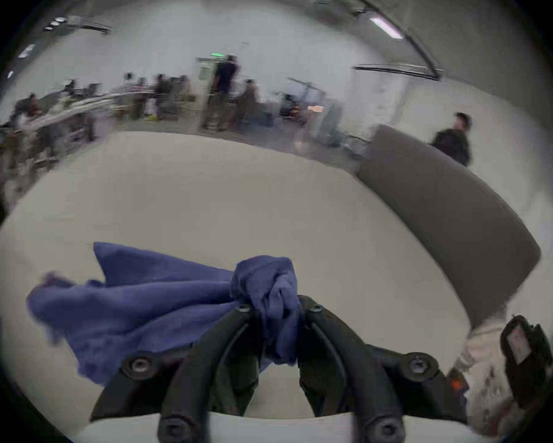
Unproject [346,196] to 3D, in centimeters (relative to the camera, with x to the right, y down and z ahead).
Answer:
(37.7, -13.3, 87.5)

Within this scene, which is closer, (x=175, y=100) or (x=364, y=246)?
(x=364, y=246)

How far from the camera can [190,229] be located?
1.261ft

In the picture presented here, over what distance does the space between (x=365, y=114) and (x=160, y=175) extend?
29.085 feet

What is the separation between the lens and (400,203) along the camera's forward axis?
0.910m

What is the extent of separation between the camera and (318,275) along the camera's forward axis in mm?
397

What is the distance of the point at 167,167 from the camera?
575 mm

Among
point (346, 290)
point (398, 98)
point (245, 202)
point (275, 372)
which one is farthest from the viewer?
point (398, 98)

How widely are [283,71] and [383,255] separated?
23.287 ft

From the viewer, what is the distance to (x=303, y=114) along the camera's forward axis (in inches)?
247.50

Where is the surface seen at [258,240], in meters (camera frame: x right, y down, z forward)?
(-0.045, 0.047, 0.428)

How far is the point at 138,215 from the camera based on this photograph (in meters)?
0.353

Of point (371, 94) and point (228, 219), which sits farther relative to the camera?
point (371, 94)

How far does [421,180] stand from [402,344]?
2.988 feet

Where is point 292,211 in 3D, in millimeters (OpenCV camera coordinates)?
(55, -34, 585)

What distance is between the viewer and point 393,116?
5.344m

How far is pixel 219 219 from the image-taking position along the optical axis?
446 mm

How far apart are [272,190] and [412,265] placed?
670 mm

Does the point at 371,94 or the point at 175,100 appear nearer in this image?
the point at 175,100

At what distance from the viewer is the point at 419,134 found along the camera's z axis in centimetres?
473.8

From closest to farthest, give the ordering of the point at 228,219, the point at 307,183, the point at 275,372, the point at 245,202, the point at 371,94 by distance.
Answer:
the point at 275,372 < the point at 228,219 < the point at 245,202 < the point at 307,183 < the point at 371,94

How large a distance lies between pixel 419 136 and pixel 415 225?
23.375 ft

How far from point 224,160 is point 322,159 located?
3738 millimetres
